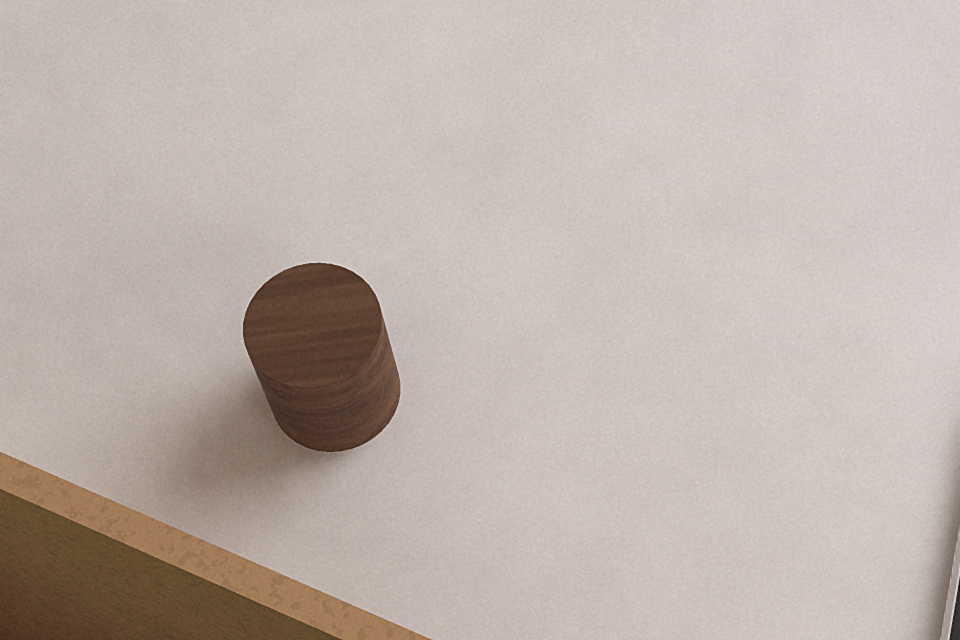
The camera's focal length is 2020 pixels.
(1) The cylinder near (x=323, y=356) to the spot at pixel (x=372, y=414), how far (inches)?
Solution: 1.3 in
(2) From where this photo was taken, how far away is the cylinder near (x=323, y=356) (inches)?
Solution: 22.1 in
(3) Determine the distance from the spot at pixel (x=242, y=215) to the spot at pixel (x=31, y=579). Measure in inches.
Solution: 7.4 in
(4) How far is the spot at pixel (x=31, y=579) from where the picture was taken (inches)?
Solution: 18.8 in
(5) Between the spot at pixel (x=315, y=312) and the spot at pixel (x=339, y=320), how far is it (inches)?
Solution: 0.3 in
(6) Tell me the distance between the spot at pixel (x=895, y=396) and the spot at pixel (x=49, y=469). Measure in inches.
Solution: 9.9 in
